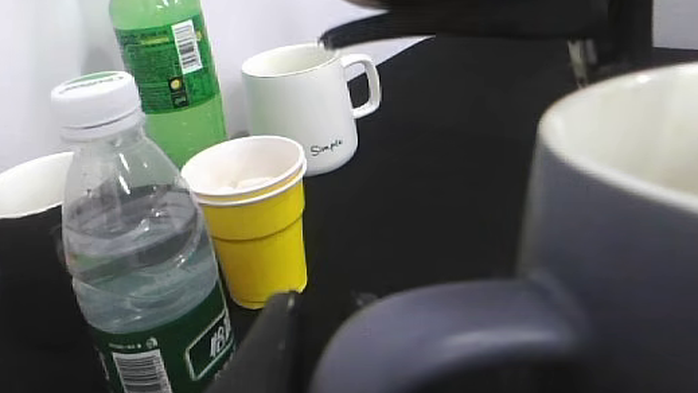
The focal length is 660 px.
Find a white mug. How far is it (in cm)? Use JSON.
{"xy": [304, 106], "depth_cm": 51.2}
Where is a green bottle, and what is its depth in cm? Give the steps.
Location: (160, 18)
Endpoints: (114, 33), (201, 9)
Span in pixels = √((201 − 114)² + (33 − 9)²) = 90 px
Physical span ≈ 5.9 cm
Depth = focal length × physical span ÷ span in pixels = 660 × 5.9 ÷ 90 = 43.3 cm
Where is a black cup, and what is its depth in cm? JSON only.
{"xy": [18, 242], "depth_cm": 35.6}
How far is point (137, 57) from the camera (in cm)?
43.6
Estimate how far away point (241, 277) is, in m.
0.375
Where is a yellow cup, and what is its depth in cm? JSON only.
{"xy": [256, 217], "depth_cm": 35.3}
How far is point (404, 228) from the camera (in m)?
0.434
